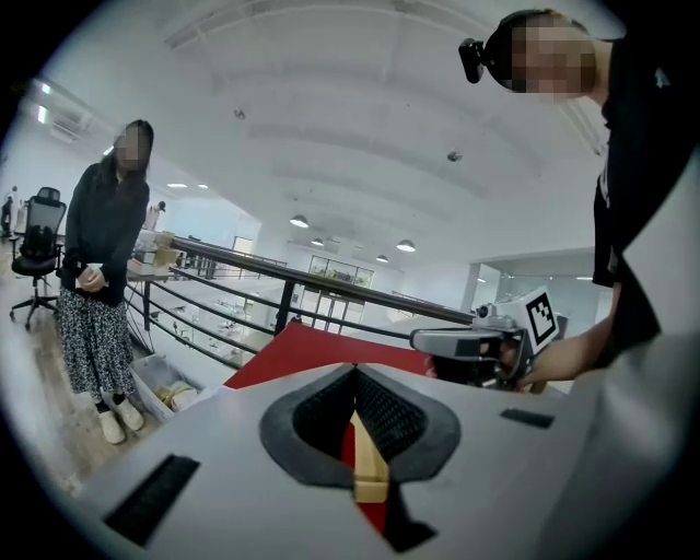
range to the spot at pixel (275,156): 141.9 in
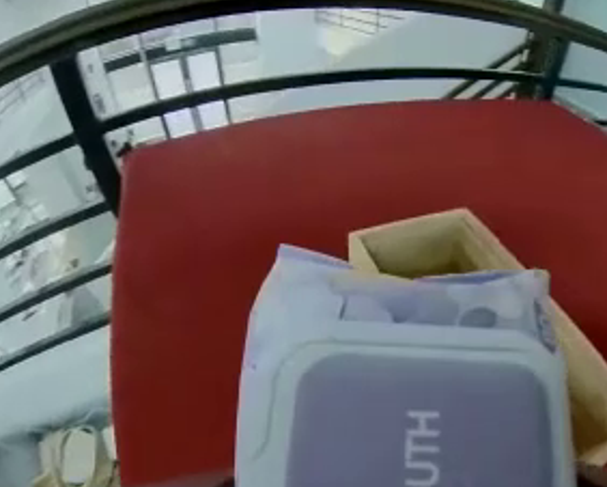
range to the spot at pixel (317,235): 16.8 in
